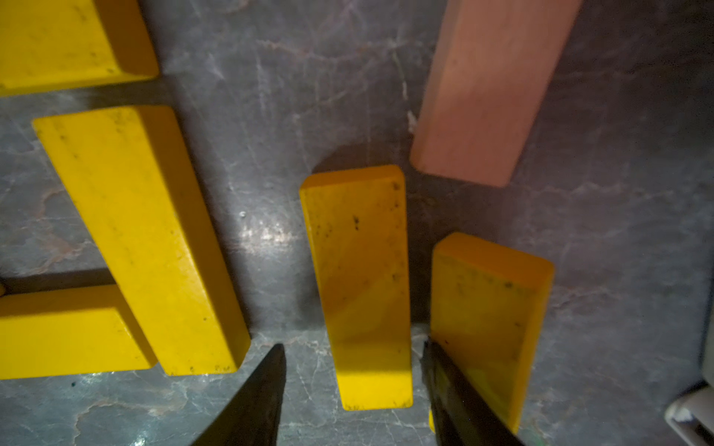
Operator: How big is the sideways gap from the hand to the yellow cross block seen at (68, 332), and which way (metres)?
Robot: Left by 0.11 m.
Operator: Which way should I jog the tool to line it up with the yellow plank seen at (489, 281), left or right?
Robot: Right.
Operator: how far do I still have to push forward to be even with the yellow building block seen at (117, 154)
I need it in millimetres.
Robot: 6 mm.
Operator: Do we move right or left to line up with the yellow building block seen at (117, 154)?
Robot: Left.
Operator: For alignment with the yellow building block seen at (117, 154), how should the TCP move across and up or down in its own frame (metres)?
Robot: Left by 0.07 m, up by 0.07 m.
